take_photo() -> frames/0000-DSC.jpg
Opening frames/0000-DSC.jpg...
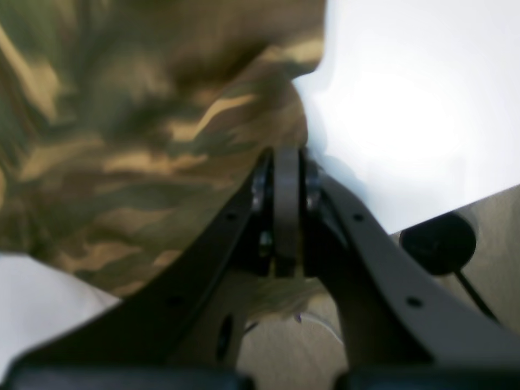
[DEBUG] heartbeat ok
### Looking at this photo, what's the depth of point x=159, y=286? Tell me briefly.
Its depth is about 6.3 cm.

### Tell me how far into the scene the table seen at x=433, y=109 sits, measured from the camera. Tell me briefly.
11.4 cm, roughly.

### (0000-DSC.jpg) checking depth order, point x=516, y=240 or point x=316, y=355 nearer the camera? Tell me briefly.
Point x=516, y=240, by the look of it.

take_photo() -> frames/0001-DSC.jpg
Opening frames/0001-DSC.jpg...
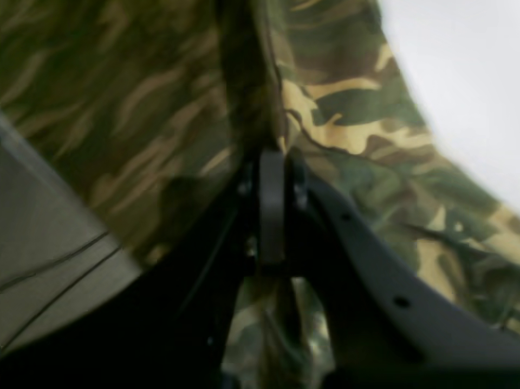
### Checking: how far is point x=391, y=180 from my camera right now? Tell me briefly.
Point x=391, y=180 sits about 19.0 cm away.

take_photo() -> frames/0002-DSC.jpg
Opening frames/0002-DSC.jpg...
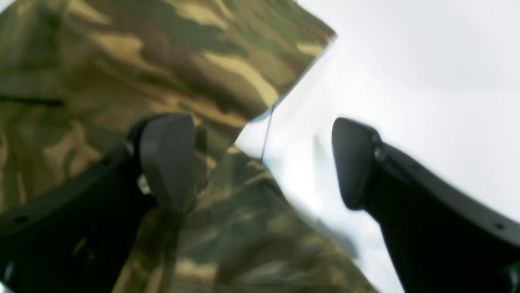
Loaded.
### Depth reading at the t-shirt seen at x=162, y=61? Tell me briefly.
16.0 cm.

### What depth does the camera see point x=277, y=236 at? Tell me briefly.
I'd estimate 16.4 cm.

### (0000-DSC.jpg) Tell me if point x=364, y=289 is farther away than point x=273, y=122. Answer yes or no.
No.

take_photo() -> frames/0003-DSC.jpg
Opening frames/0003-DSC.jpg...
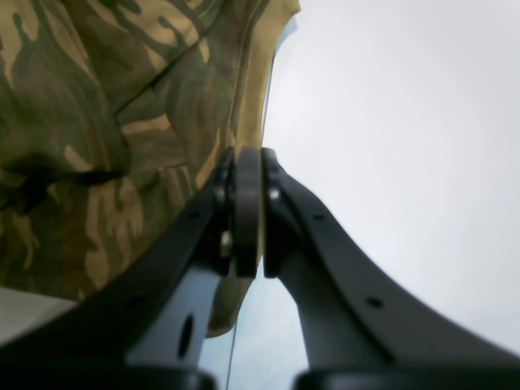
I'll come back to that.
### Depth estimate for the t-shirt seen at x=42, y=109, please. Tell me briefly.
It's about 17.8 cm away.

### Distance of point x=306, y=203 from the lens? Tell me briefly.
Its depth is about 8.8 cm.

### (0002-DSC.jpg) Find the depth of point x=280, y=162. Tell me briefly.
Its depth is about 17.4 cm.

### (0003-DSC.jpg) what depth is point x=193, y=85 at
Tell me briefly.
The camera is 20.7 cm from point x=193, y=85.

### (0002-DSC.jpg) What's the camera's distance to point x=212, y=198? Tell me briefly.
It's roughly 16.6 cm from the lens.

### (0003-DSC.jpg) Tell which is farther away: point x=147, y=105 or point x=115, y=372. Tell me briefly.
Point x=147, y=105 is deeper.

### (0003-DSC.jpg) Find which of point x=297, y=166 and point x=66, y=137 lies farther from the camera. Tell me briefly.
The more distant is point x=297, y=166.

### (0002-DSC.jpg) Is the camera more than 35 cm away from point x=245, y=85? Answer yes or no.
No.

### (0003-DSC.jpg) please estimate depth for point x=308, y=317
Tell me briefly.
8.0 cm from the camera.

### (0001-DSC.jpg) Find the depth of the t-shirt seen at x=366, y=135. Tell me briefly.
It's about 19.1 cm away.

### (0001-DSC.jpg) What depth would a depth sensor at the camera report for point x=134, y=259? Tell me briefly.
Looks like 23.5 cm.

